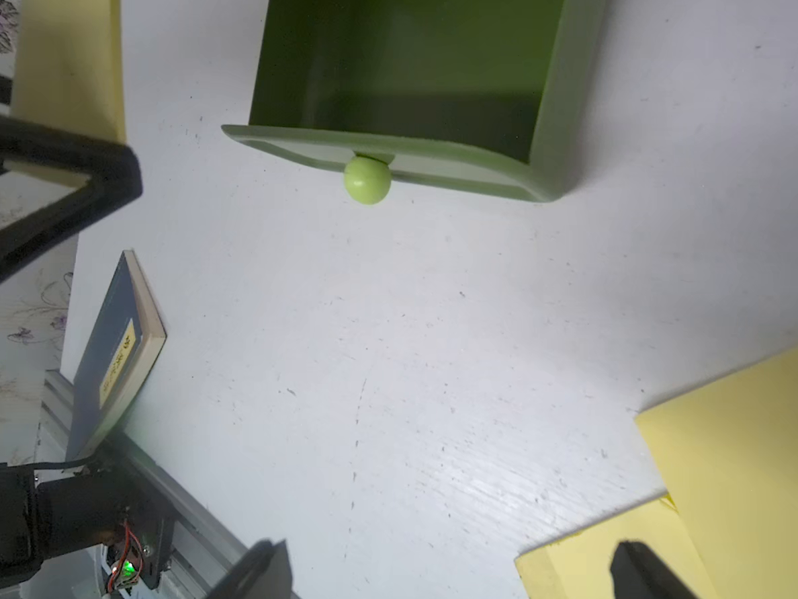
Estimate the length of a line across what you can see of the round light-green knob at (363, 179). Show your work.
Actual size ≈ 2.3 cm
Opposite edges: (344, 172), (389, 189)
Size in pixels = √((389 - 344)² + (189 - 172)²) = 48 px
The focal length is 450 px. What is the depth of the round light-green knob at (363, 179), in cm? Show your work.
Depth = focal length · actual size / size in pixels = 450 · 2.3 / 48 = 21.6 cm
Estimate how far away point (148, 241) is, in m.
0.47
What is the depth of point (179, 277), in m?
0.42
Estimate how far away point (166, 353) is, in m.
0.43
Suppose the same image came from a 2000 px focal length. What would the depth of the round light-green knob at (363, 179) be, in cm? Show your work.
Depth = focal length · actual size / size in pixels = 2000 · 2.3 / 48 = 95.8 cm
